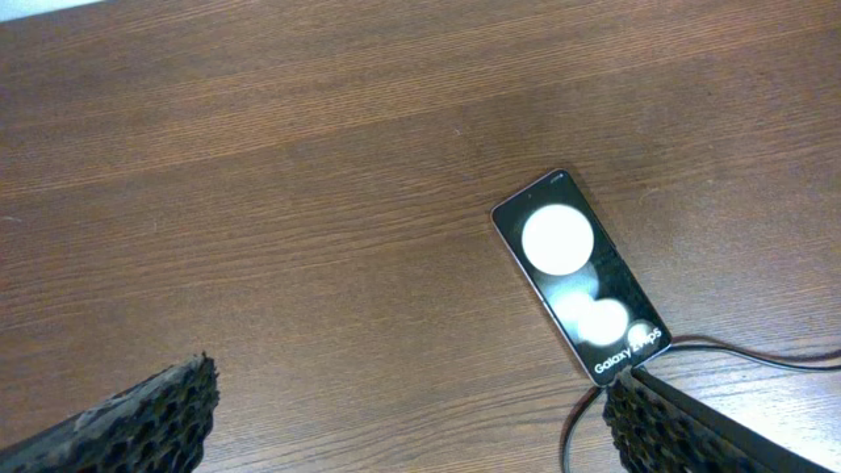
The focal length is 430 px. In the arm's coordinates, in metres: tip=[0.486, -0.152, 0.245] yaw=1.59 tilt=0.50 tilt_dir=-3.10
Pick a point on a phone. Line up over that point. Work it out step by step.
Phone: pixel (585, 284)
Where the gripper would land: (424, 292)
Error right in the image ~ 0.126 m
Error up in the image ~ 0.008 m
Image right, in the arm's axes = (cos(yaw), sin(yaw)) = (cos(1.59), sin(1.59)) = (-0.019, 1.000)
Image up, in the arm's axes = (-sin(yaw), cos(yaw)) = (-1.000, -0.019)
Move = error right * image right + error up * image up = 0.126 * (-0.019, 1.000) + 0.008 * (-1.000, -0.019) = (-0.010, 0.126) m
Target = tip + move = (0.486, -0.152) + (-0.010, 0.126) = (0.476, -0.026) m
Distance to move = sqrt((-0.010)**2 + 0.126**2) = 0.126 m
Lined up before moving (within 0.02 m)? 0.126 >= 0.02, so no
